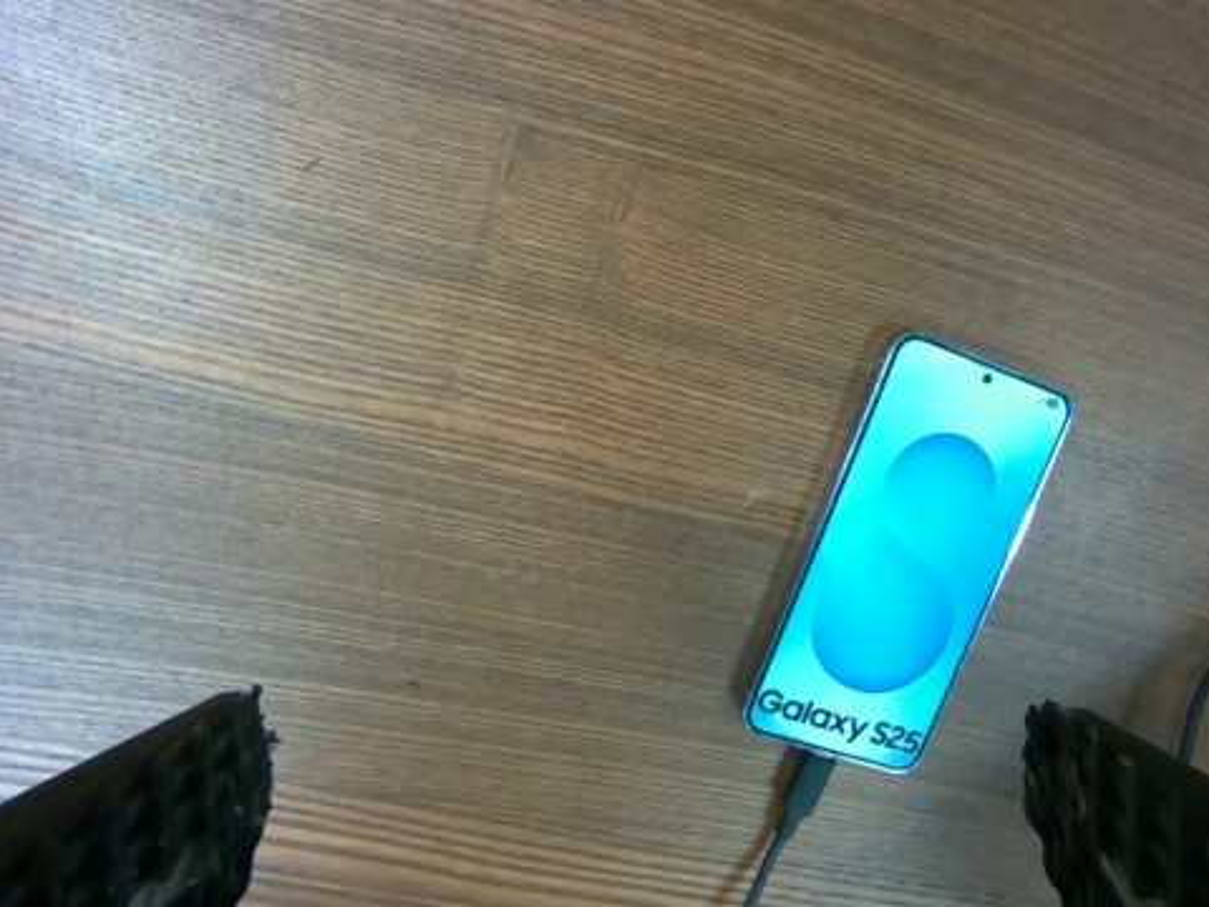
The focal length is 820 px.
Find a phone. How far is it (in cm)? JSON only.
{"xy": [960, 427], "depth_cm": 27.3}
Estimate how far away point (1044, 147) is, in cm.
26.9
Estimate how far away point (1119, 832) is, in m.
0.081
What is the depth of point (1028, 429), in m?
0.276
